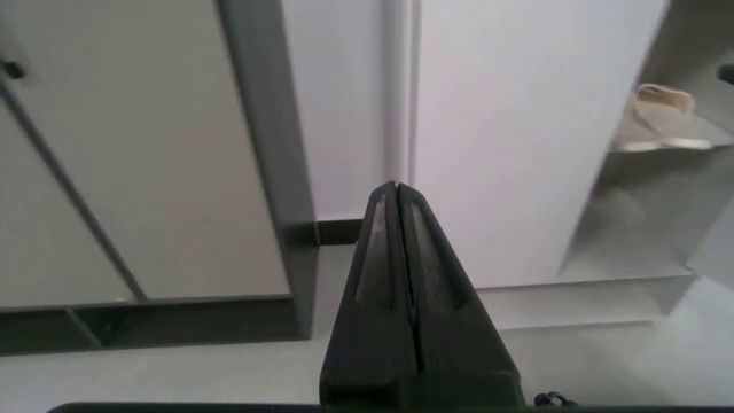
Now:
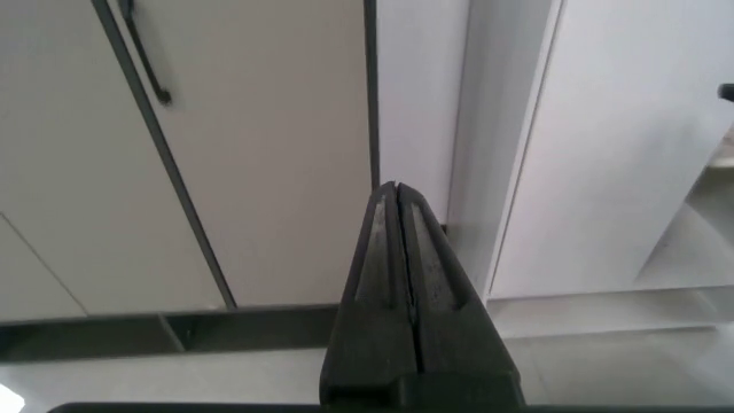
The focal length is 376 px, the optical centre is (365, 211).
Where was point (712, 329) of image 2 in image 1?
[650, 323]
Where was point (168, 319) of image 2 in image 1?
[76, 312]
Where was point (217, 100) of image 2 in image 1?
[75, 79]
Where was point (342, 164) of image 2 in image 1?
[220, 148]
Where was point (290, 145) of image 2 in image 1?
[162, 127]
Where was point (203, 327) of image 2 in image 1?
[126, 323]
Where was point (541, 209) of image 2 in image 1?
[443, 195]
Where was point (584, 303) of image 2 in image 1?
[518, 297]
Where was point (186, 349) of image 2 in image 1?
[104, 344]
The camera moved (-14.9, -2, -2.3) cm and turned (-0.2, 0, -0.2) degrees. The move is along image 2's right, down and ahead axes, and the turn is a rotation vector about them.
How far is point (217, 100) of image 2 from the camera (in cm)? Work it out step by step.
Same point in image 1: (75, 79)
Lens distortion: small
Without the rotation = (75, 79) rotated by (0.2, 0, 0.2) degrees = (75, 77)
Shift in x = 75 - 217 = -142 px
Pixels from centre = 75 - 365 = -290 px
Depth = (focal length * move right - pixels from centre * move ahead) / shift = (376 * (-14.9) - (-290) * (-2.3)) / (-142) = (-5602.4 - 667) / (-142) = -6269.4 / (-142) = 44.2 cm
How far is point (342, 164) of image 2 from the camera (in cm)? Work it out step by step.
Same point in image 1: (220, 148)
Lens distortion: small
Without the rotation = (220, 148) rotated by (0.2, 0, 0.2) degrees = (220, 146)
Shift in x = 220 - 342 = -122 px
Pixels from centre = 220 - 365 = -145 px
Depth = (focal length * move right - pixels from centre * move ahead) / shift = (376 * (-14.9) - (-145) * (-2.3)) / (-122) = (-5602.4 - 333.5) / (-122) = -5935.9 / (-122) = 48.7 cm
